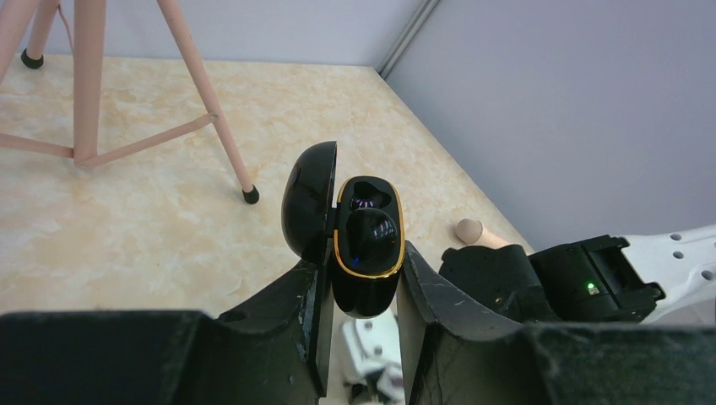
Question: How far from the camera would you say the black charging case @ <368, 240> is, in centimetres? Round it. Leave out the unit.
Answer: 11

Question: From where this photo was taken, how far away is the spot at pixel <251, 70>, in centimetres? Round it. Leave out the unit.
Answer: 68

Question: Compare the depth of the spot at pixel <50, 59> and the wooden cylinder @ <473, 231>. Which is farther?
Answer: wooden cylinder @ <473, 231>

